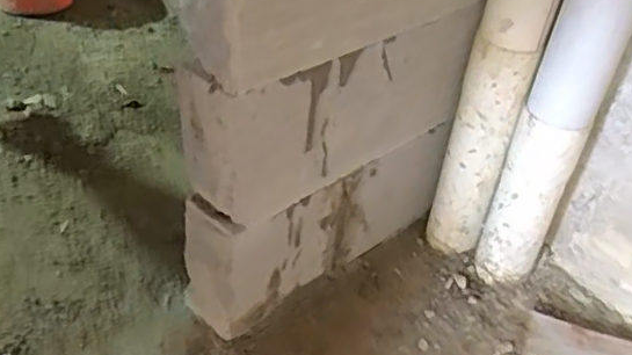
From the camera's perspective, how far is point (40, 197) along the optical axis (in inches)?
42.79

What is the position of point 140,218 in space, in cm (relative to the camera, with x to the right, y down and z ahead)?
(-29.4, 6.9, 107.8)

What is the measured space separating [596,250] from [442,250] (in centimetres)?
23.1

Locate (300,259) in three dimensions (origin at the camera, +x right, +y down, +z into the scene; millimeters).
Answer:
(-22, 116, 919)

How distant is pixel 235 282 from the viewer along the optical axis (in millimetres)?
819

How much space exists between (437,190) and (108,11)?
106.9 cm

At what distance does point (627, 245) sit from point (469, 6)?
420 mm

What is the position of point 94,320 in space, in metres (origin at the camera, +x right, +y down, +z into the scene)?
(-0.311, 0.201, 0.901)

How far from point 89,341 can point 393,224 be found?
0.50m

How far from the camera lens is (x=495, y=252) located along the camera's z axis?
1.00 metres

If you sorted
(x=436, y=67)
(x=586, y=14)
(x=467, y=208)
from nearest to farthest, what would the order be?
1. (x=586, y=14)
2. (x=436, y=67)
3. (x=467, y=208)

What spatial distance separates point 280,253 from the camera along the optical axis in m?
0.87

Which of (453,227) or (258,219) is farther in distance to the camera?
(453,227)

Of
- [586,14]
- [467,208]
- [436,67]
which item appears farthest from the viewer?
[467,208]

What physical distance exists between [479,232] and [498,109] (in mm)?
224

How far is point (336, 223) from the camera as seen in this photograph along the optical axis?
952 mm

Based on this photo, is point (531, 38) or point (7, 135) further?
point (7, 135)

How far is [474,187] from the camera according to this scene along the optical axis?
97.6cm

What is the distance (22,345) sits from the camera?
85.4 centimetres

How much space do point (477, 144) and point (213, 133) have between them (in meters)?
0.42

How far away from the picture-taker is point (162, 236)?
41.46 inches

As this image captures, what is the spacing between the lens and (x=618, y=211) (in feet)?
3.11
